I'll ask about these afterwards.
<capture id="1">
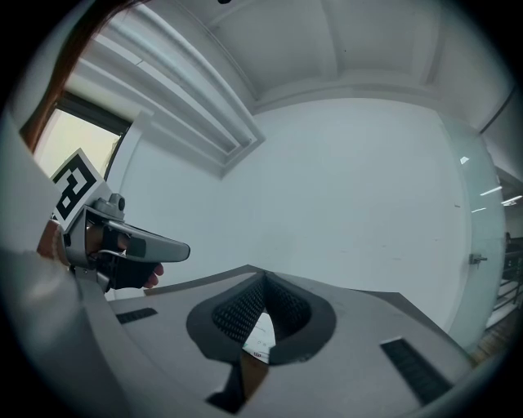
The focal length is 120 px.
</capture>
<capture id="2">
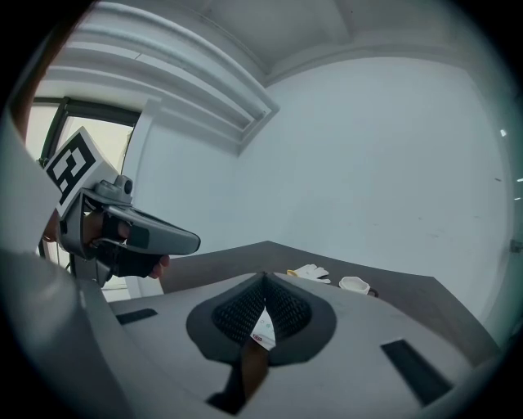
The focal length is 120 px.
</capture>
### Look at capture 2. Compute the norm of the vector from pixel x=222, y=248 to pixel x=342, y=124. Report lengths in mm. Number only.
1652

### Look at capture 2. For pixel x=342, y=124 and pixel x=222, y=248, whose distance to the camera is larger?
pixel x=222, y=248

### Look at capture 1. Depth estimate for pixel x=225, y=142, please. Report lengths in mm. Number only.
1406

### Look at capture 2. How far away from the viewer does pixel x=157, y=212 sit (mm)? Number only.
834

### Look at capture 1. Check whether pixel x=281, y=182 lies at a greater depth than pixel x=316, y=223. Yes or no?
Yes.

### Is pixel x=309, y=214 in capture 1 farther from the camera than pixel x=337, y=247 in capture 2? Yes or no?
Yes.

